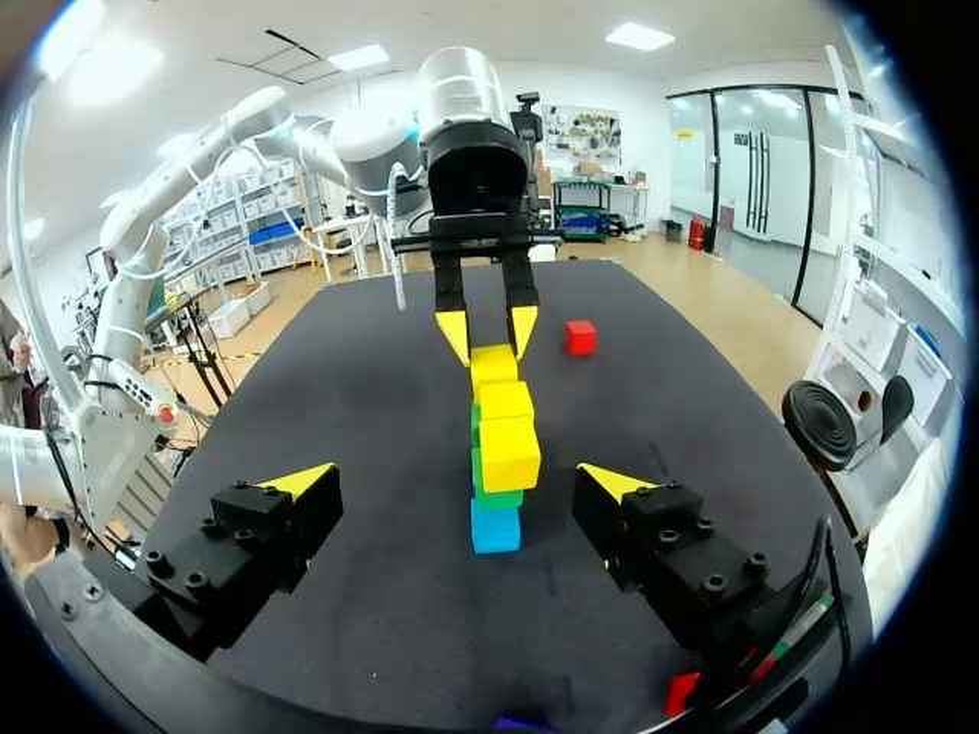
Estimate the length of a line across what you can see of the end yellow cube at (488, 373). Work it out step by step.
Actual size ≈ 3.1 cm
Edges: (471, 376), (517, 369)
Size in pixels = sqrt((517 - 471)^2 + (376 - 369)^2) = 47 px
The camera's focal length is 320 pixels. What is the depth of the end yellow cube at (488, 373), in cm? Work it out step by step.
Depth = focal length * actual size / size in pixels = 320 * 3.1 / 47 = 21.1 cm
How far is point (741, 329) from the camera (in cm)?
176.5
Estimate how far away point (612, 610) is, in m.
0.139
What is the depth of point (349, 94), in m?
2.926
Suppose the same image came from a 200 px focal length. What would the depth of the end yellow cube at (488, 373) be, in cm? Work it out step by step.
Depth = focal length * actual size / size in pixels = 200 * 3.1 / 47 = 13.2 cm
